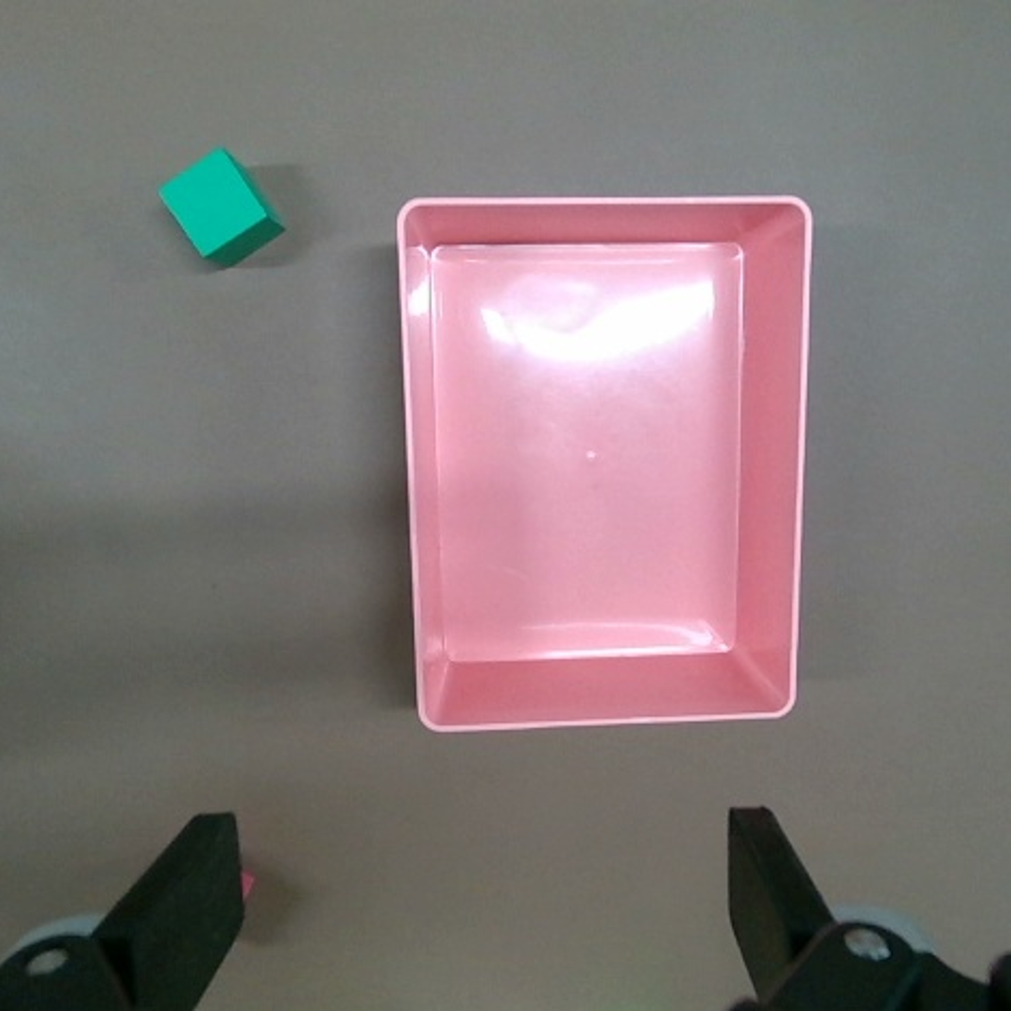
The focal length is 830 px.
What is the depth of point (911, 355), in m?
0.595
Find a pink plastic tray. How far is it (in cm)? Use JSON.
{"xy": [608, 348], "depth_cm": 58.1}
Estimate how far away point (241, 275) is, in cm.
56.2
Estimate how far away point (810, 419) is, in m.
0.600
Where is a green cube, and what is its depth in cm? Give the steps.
Location: (217, 202)
Edge pixels: (187, 233), (256, 185)
Size in the image = sqrt((256 - 187)**2 + (233 - 185)**2) = 84 px
Real size ~ 5.2 cm
Distance from the camera = focal length * real size / size in the image = 830 * 5.2 / 84 = 51.4 cm
